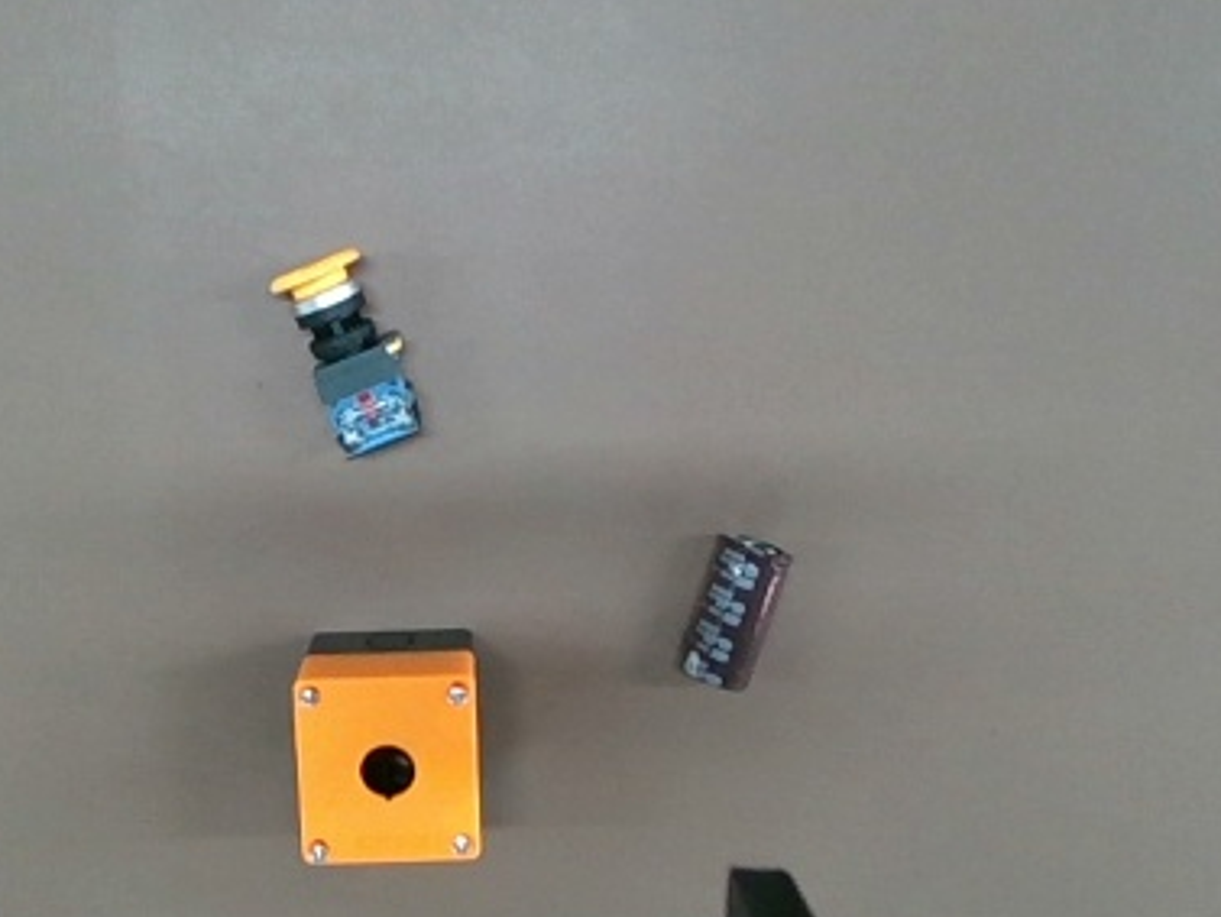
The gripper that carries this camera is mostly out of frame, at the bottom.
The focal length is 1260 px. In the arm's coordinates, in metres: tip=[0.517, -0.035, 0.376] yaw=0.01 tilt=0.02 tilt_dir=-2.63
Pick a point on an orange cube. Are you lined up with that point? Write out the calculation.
Orange cube: pixel (387, 753)
Spot straight below the gripper: (430, 472)
Gap right in the image ~ -0.018 m
Gap up in the image ~ -0.109 m
Image right, in the arm's axes = (cos(yaw), sin(yaw)) = (cos(0.01), sin(0.01)) = (1.000, 0.010)
Image up, in the arm's axes = (-sin(yaw), cos(yaw)) = (-0.010, 1.000)
Move = gap right * image right + gap up * image up = -0.018 * (1.000, 0.010) + (-0.109) * (-0.010, 1.000) = (-0.017, -0.109) m
Target = tip + move = (0.517, -0.035) + (-0.017, -0.109) = (0.500, -0.144) m
Distance to move = sqrt((-0.017)**2 + (-0.109)**2) = 0.110 m
Lined up (within 0.02 m)? 0.110 >= 0.02, so no
